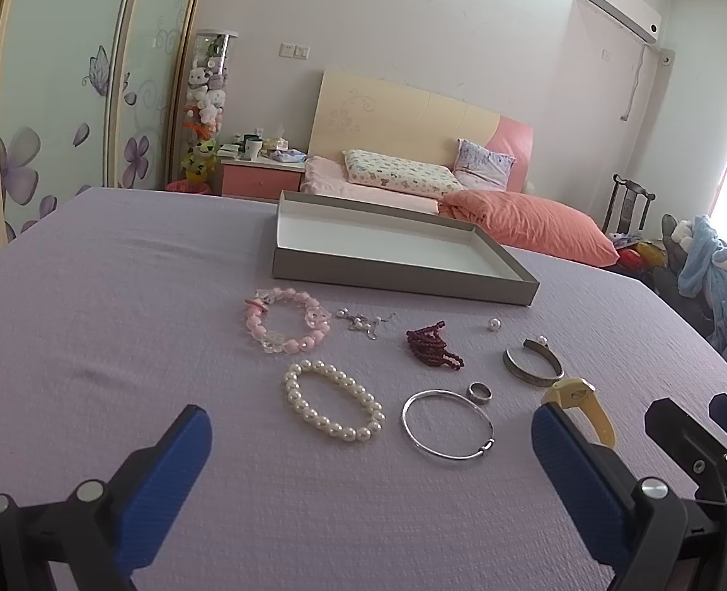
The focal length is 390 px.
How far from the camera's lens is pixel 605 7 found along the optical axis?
6.013 feet

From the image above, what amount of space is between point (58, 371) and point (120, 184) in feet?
5.465

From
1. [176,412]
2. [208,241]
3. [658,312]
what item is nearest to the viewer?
[176,412]

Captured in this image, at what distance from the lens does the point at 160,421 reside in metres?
0.213

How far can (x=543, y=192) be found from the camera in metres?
2.682

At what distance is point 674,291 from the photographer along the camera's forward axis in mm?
1643

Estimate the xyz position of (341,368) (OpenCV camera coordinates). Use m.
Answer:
(-0.017, 0.057, 0.301)

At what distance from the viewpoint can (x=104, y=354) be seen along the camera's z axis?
9.60 inches

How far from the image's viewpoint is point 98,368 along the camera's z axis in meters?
0.231

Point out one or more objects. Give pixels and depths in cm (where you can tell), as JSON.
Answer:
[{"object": "purple table cloth", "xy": [92, 332], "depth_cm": 25.9}, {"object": "white pearl bracelet", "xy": [334, 402]}, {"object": "pink bead bracelet", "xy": [284, 320]}]

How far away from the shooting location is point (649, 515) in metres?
0.053

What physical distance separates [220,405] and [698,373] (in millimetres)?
647

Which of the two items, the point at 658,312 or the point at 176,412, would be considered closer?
the point at 176,412

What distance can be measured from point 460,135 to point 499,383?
7.682ft

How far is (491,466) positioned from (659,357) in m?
0.395

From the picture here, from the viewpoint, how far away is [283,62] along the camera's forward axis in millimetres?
1999

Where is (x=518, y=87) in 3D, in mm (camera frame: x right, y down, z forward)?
(1061, -1445, 2254)

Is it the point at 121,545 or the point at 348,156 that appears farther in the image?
the point at 348,156
